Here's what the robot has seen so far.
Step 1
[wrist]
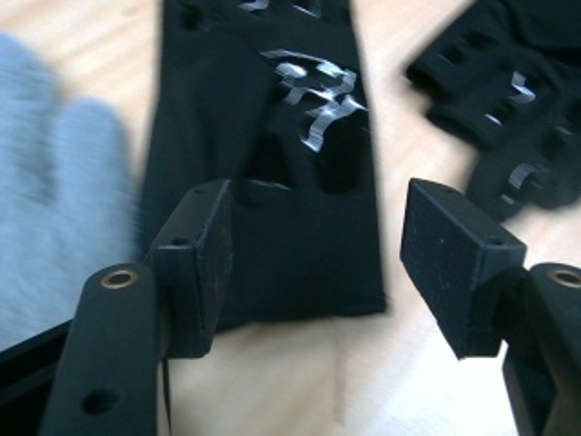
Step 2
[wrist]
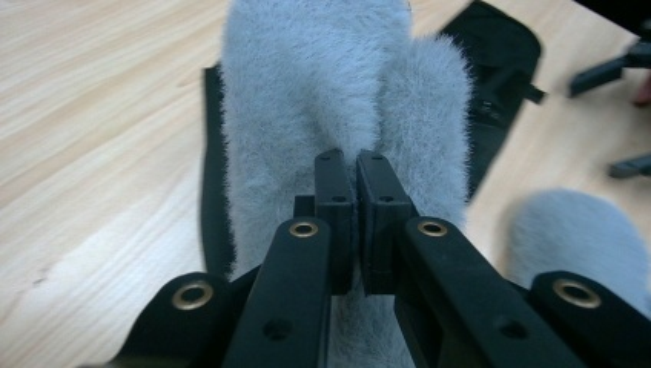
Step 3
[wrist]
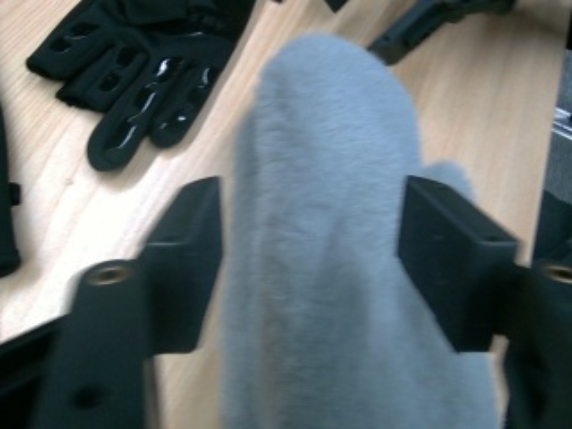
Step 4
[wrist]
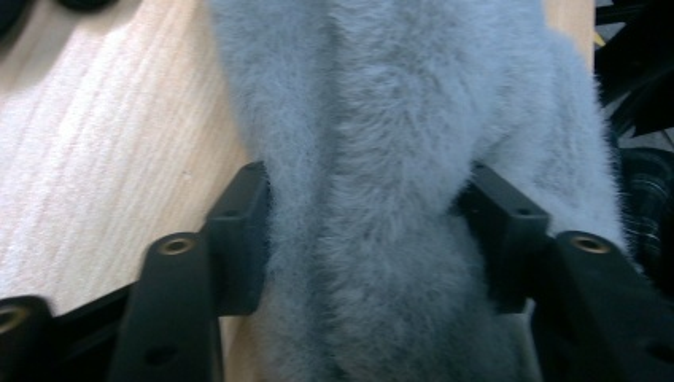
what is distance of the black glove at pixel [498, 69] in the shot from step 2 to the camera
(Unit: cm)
Roughly 28.8 cm.
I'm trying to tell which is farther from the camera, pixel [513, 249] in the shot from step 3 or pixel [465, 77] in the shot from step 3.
Pixel [465, 77] in the shot from step 3.
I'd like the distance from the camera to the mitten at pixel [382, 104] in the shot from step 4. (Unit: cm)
Roughly 8.8 cm.
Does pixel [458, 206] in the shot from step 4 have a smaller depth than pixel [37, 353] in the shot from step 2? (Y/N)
Y.
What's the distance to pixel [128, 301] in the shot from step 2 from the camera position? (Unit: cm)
Roughly 18.9 cm.
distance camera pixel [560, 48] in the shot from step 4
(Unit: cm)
Roughly 13.0 cm.
